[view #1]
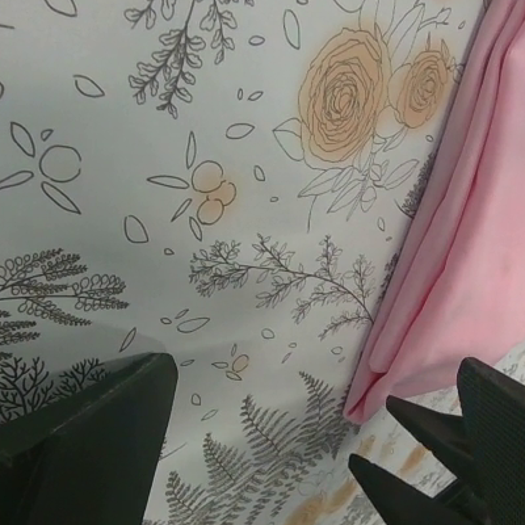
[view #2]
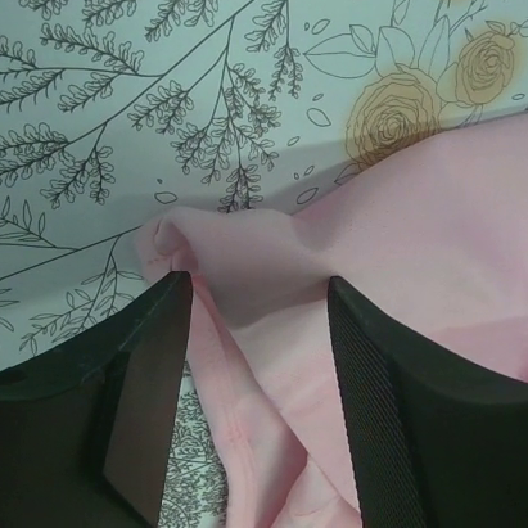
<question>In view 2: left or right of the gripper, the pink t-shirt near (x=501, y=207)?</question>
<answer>For the pink t-shirt near (x=501, y=207), it's right.</answer>
